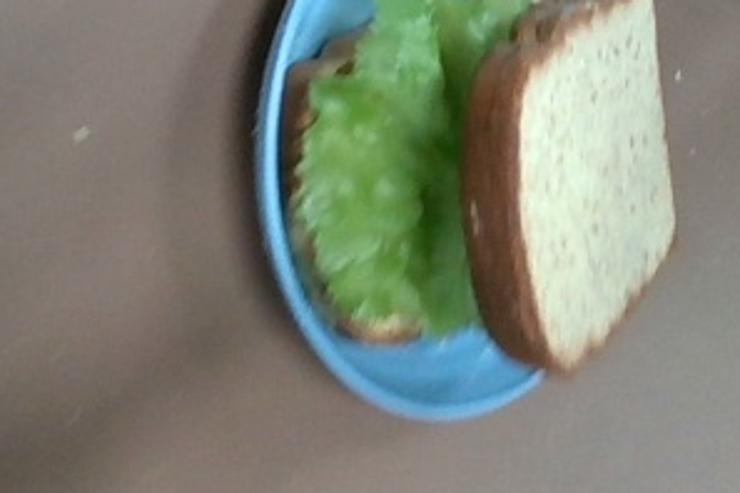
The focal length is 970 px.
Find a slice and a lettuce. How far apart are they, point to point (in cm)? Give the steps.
Slice: pixel (566, 200), depth ≈ 28.1 cm
Lettuce: pixel (379, 168), depth ≈ 29.5 cm
Offset in the image plane ≈ 5.4 cm
Depth offset = 29.5 - 28.1 = 1.4 cm
Total distance = √(offset in the image plane² + depth offset²) = √(5.4² + 1.4²) = 5.6 cm
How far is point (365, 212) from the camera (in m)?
0.296
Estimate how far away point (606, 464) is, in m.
0.459
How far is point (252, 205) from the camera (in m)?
0.312
